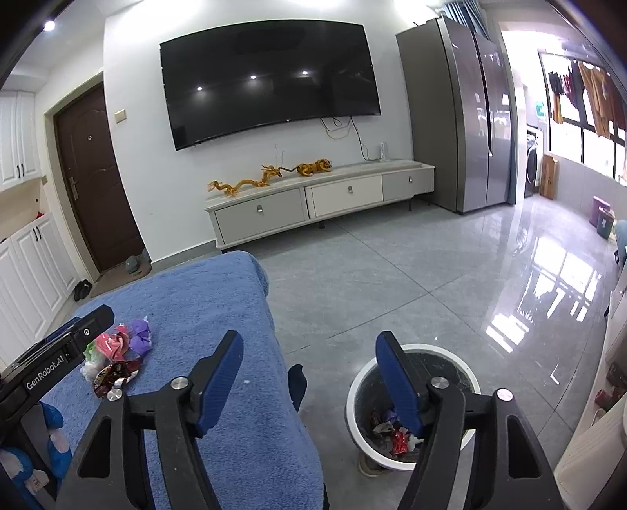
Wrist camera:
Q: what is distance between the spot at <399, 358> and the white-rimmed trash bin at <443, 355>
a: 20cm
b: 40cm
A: b: 40cm
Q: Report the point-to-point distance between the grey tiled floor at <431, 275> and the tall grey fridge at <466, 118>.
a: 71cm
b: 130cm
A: b: 130cm
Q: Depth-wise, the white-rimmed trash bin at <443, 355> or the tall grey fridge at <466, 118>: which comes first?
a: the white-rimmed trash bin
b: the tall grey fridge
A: a: the white-rimmed trash bin
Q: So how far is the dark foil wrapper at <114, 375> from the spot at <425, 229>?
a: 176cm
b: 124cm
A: a: 176cm
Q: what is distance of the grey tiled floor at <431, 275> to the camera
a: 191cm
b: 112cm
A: b: 112cm
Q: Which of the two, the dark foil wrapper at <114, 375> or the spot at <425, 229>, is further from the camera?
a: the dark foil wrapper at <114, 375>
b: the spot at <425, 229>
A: b: the spot at <425, 229>
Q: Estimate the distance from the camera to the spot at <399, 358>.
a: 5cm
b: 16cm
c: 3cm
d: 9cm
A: d: 9cm
